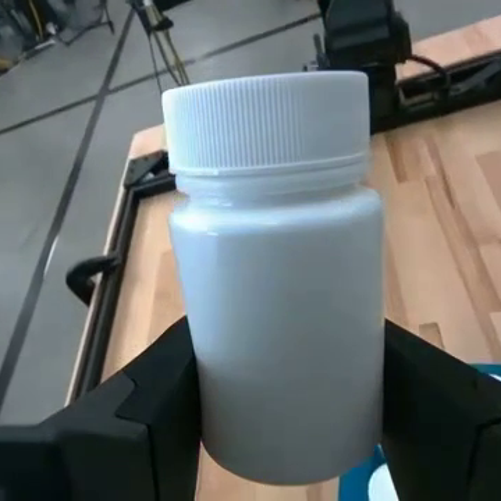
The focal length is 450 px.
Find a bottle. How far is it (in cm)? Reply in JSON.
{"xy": [276, 221], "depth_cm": 6.7}
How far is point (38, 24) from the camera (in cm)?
418.6
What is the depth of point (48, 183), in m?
2.718
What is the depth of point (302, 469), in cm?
7.9
